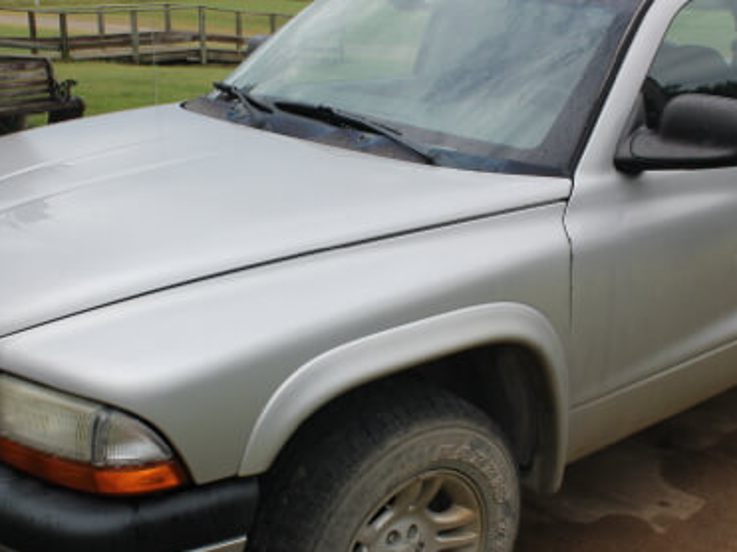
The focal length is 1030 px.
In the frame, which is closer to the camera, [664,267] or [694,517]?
[664,267]

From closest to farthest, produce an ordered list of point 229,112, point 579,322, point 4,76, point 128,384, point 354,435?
point 128,384, point 354,435, point 579,322, point 229,112, point 4,76

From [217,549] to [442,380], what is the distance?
89cm

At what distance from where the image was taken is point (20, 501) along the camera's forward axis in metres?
2.06

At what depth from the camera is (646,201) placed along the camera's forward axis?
9.54 ft

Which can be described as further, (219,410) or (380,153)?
(380,153)

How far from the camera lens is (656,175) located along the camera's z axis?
2942 millimetres

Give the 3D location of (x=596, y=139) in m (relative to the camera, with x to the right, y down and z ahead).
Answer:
(0.62, -0.37, 2.80)

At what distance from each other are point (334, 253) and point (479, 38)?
3.70 ft

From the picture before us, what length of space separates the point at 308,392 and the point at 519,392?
835mm

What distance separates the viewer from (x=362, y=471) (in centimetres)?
230

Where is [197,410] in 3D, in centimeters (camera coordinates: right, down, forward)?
(-33, 26, 202)

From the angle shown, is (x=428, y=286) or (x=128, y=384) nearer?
(x=128, y=384)

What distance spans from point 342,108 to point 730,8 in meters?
1.32

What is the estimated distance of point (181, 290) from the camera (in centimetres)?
217

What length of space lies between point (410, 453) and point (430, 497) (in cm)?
24

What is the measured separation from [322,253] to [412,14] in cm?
143

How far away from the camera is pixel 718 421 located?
4368 mm

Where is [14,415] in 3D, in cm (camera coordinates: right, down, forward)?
(-70, 28, 206)

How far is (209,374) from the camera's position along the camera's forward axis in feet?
6.65

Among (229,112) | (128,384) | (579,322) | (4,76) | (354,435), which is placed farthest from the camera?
(4,76)

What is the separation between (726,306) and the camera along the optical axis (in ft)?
10.7

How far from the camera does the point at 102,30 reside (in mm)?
21781
